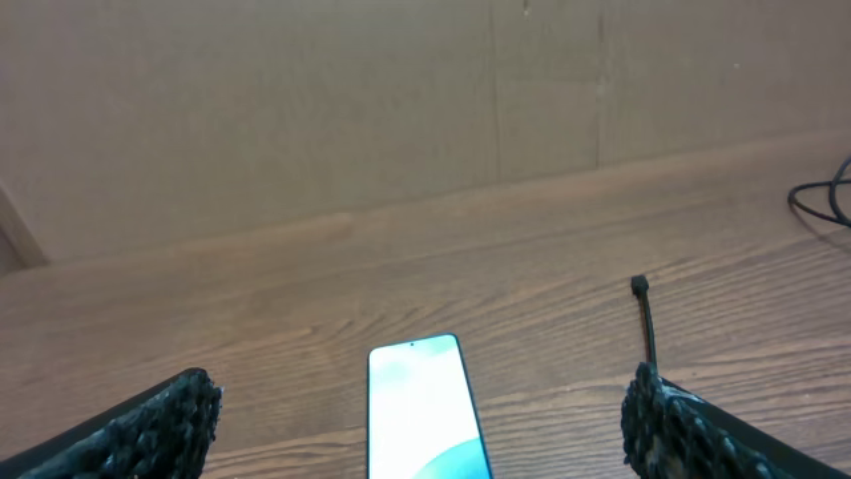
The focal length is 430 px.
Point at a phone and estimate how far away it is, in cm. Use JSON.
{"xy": [423, 433], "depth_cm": 28.1}
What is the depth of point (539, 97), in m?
0.591
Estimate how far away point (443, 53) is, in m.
0.554
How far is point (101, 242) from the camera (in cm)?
62.1
